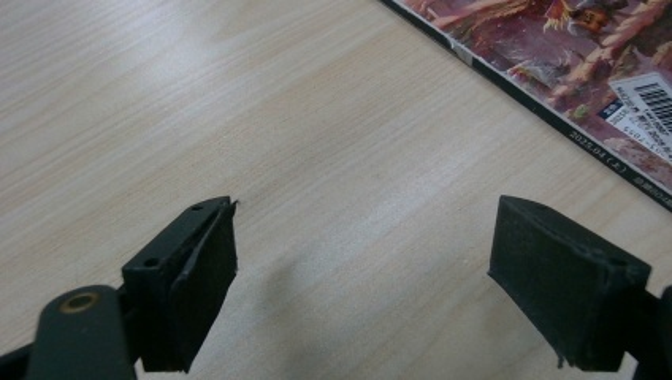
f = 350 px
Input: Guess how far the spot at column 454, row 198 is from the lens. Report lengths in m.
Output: 0.12 m
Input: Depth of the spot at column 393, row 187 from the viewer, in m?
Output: 0.13 m
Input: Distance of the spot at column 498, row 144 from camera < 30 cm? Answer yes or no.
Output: yes
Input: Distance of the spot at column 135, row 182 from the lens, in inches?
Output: 6 in
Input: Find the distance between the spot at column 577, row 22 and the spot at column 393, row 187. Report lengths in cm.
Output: 11 cm
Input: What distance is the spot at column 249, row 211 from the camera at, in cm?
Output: 13 cm
